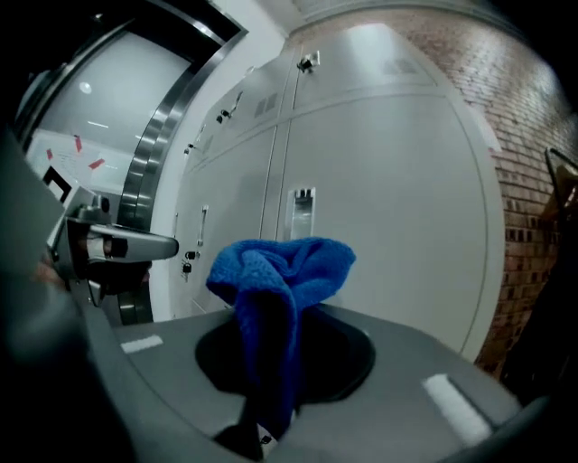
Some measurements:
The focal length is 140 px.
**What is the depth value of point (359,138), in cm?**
14.5

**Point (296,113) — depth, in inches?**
8.1

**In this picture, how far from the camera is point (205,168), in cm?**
38.1

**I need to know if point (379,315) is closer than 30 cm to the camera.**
yep

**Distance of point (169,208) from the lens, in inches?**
20.6

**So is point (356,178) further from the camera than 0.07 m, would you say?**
yep

